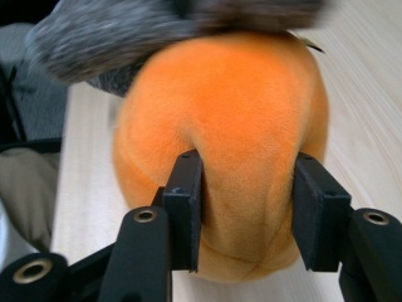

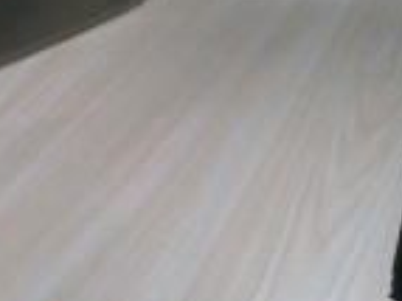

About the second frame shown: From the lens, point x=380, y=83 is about 0.36 m away.
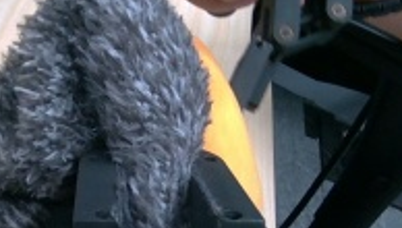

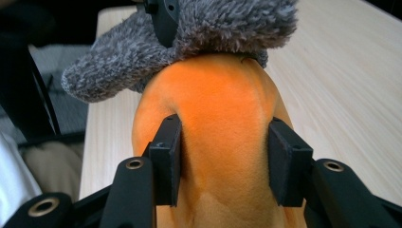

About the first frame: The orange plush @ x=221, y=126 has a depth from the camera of 0.09 m.
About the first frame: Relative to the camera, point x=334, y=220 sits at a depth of 0.07 m.
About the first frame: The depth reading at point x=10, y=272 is 0.05 m.
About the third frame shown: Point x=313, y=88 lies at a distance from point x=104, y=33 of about 1.58 m.
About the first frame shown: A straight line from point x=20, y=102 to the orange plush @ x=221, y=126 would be 1.32 m long.
